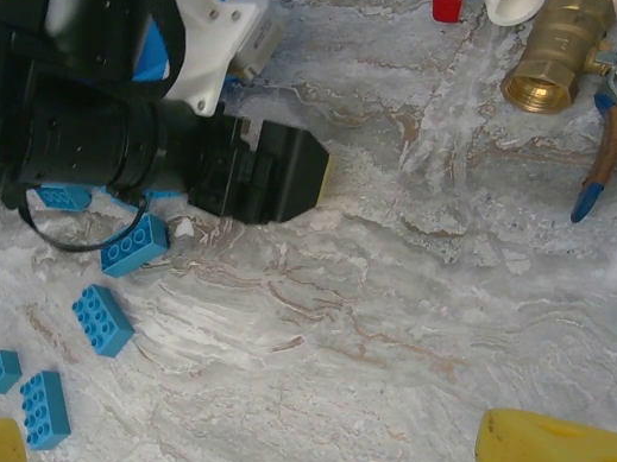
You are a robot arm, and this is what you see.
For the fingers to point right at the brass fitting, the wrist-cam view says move up.
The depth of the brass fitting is 248 mm.
